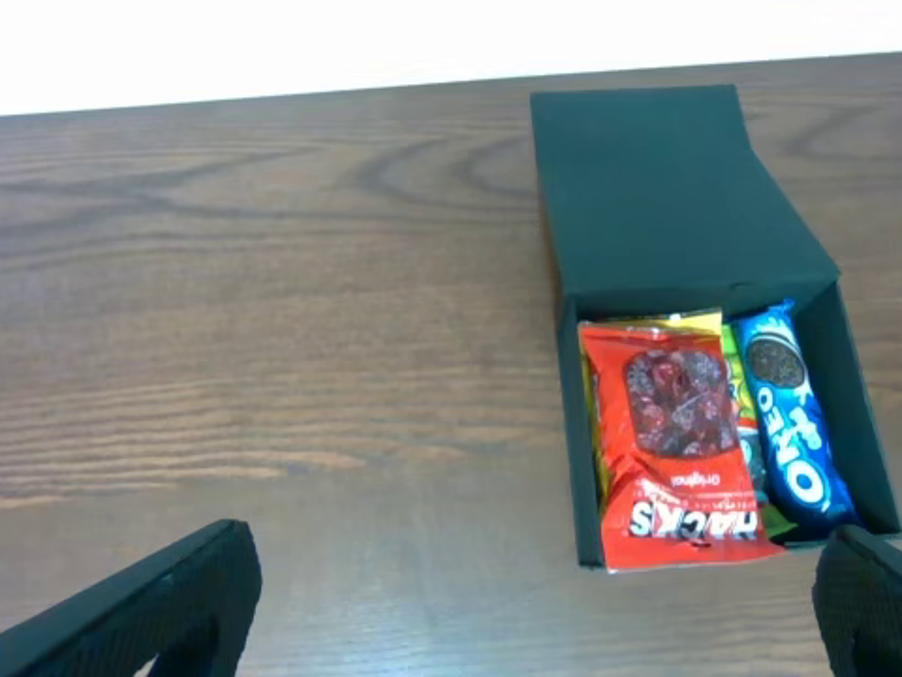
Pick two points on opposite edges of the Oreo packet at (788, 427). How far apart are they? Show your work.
Real span ≈ 15.9 cm
Opposite edges: (754, 317), (821, 532)
Span in pixels = sqrt((821 - 754)^2 + (532 - 317)^2) = 225 px
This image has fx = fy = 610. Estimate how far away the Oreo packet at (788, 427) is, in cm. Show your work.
Distance = focal length * real span / span in pixels = 610 * 15.9 / 225 = 43.1 cm
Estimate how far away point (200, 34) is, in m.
0.518
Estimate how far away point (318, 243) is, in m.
0.520
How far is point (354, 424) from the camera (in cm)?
46.9
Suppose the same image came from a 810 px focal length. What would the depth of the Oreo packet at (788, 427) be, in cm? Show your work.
Distance = focal length * real span / span in pixels = 810 * 15.9 / 225 = 57.2 cm
